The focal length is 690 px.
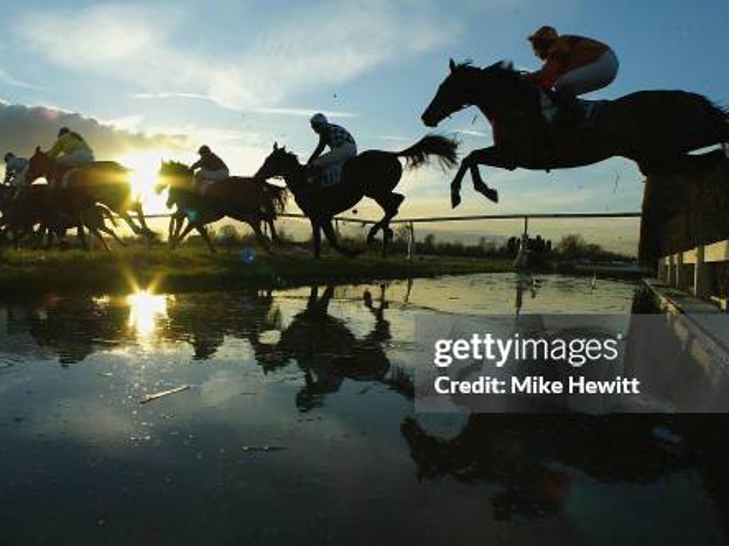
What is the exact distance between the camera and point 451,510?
2164mm

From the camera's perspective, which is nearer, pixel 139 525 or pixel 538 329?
pixel 139 525

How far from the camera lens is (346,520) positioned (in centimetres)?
205

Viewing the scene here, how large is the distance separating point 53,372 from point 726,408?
3.70 meters

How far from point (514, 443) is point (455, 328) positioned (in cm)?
369

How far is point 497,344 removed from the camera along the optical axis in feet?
18.3

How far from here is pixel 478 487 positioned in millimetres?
2384

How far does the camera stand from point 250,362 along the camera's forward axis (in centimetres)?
468

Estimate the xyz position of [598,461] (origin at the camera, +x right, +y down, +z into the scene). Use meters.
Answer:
(0.90, 0.73, 2.73)

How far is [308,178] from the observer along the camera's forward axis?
14.8 m

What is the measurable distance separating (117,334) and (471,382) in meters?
3.07

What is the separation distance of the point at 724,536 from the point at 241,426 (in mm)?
1871

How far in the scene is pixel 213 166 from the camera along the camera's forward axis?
1775 centimetres

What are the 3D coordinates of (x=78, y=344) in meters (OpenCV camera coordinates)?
(-2.15, 0.54, 5.10)

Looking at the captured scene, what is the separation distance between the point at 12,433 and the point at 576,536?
2.23 meters

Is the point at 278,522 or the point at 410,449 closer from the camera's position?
the point at 278,522

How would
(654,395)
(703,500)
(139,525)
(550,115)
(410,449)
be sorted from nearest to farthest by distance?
(139,525) → (703,500) → (410,449) → (654,395) → (550,115)

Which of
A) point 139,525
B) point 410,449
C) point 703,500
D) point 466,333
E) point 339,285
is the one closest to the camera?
point 139,525

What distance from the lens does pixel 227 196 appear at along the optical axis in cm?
1779

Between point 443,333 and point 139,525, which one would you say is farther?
point 443,333

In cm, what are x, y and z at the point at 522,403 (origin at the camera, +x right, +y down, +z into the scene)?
(82, 69, 369)

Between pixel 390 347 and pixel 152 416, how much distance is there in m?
2.63

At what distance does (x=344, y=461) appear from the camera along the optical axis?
103 inches
